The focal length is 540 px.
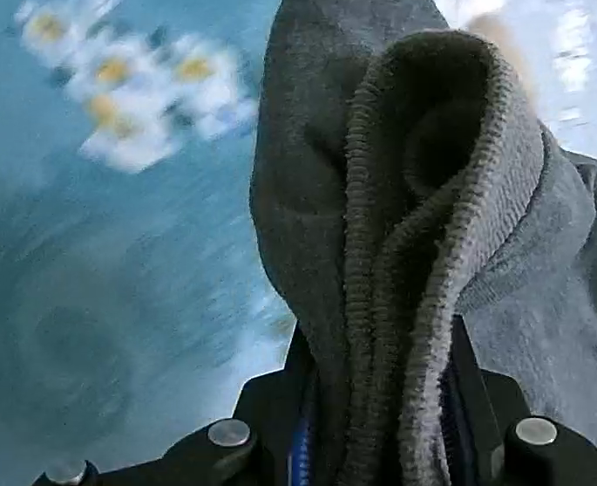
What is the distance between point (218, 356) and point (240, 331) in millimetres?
29

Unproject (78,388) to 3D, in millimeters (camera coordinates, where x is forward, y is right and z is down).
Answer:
(332, -150, 100)

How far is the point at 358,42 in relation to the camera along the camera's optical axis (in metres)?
0.136

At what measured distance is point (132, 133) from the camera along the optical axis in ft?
1.248

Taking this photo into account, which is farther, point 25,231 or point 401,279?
point 25,231

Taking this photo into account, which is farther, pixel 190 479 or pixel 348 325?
pixel 348 325

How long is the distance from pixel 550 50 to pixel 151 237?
28.80 inches

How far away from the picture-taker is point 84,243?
0.348 meters

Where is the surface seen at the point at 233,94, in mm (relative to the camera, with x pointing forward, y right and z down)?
(443, -58, -125)

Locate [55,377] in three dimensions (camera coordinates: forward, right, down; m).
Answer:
(0.322, -0.163, 0.091)

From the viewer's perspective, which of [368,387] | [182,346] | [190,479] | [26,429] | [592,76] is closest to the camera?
[190,479]

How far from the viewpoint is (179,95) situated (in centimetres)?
41.0

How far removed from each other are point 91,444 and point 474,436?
322 millimetres

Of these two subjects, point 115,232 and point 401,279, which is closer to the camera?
point 401,279

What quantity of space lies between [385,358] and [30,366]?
0.291 meters

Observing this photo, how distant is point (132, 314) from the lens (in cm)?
36.6

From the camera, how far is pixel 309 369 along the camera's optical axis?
0.352ft

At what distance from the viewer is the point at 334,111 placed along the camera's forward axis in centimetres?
13.0

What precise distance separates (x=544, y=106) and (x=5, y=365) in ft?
2.460

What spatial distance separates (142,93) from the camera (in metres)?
0.388

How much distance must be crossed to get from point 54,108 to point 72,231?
0.086 metres

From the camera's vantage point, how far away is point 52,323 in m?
0.326

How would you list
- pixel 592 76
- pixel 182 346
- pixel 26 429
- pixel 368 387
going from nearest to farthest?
pixel 368 387 → pixel 26 429 → pixel 182 346 → pixel 592 76
